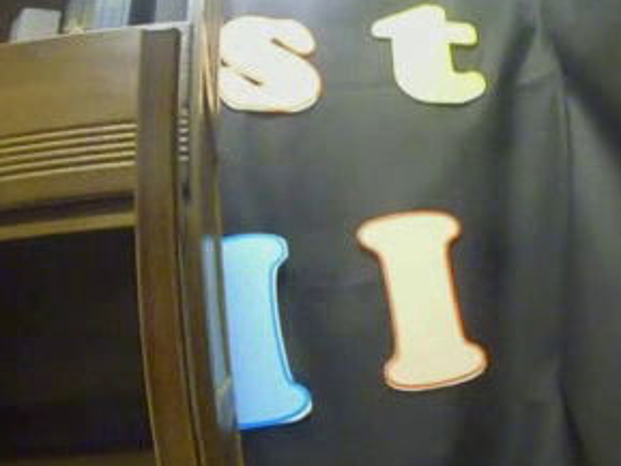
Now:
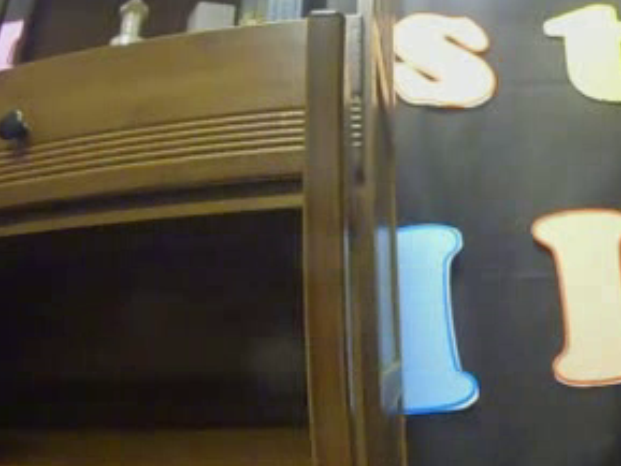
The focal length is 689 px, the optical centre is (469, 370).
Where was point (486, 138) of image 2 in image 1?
[311, 143]
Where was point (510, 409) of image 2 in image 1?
[344, 418]
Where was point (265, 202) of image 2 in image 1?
[97, 222]
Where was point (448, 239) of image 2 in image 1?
[273, 248]
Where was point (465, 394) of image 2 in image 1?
[298, 405]
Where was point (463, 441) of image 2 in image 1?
[300, 453]
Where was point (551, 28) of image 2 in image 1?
[378, 30]
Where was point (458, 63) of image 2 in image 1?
[284, 66]
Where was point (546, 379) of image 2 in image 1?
[378, 385]
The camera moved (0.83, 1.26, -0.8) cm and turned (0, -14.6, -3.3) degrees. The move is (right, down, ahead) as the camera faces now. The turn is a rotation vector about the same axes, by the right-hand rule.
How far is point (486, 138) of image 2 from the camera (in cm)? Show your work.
In image 1: (311, 143)
Lens distortion: too large to triangulate
Estimated depth ≈ 118.2 cm
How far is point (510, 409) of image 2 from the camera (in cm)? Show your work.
In image 1: (344, 418)
Lens distortion: too large to triangulate
Estimated depth ≈ 115.3 cm
